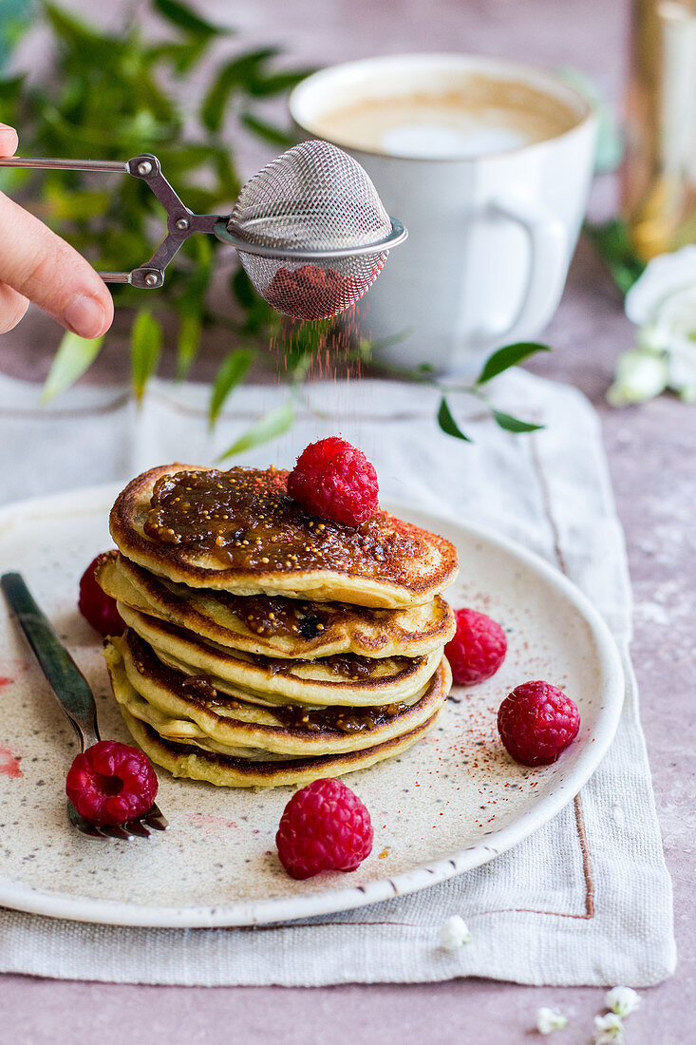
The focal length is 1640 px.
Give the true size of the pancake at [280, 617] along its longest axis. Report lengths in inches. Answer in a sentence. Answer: Tip to tip, the pancake at [280, 617] measures about 3.3 in.
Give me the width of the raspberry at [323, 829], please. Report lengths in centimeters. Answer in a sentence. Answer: The raspberry at [323, 829] is approximately 2.2 cm in width.
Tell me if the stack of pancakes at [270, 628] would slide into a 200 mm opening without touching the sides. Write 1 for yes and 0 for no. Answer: 1
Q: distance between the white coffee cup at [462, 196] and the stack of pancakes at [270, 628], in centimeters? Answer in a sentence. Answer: The distance from the white coffee cup at [462, 196] to the stack of pancakes at [270, 628] is 22.1 cm.
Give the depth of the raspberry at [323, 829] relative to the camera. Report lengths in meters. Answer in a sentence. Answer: In this image, the depth of the raspberry at [323, 829] is roughly 0.359 m.
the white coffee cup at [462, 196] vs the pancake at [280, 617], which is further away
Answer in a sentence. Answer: Given the white coffee cup at [462, 196] and the pancake at [280, 617], the farther one from the lens is the white coffee cup.
